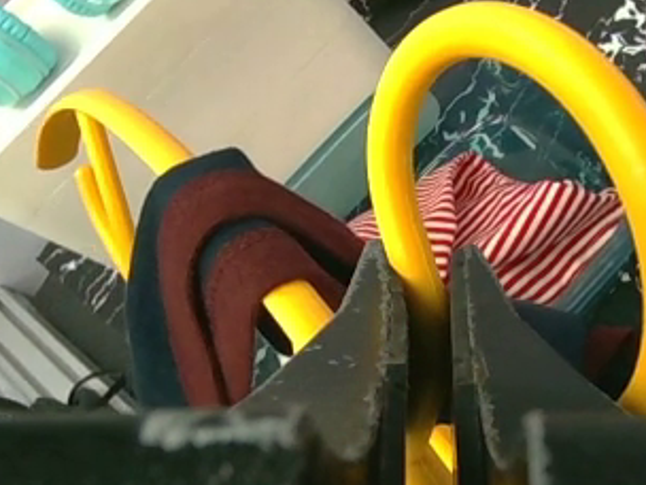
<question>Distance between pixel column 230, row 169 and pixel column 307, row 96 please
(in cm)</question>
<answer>45.3</answer>
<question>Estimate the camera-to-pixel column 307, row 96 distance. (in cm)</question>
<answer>63.0</answer>
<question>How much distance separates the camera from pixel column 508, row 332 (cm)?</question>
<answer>9.9</answer>
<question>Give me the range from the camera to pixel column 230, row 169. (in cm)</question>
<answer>18.7</answer>
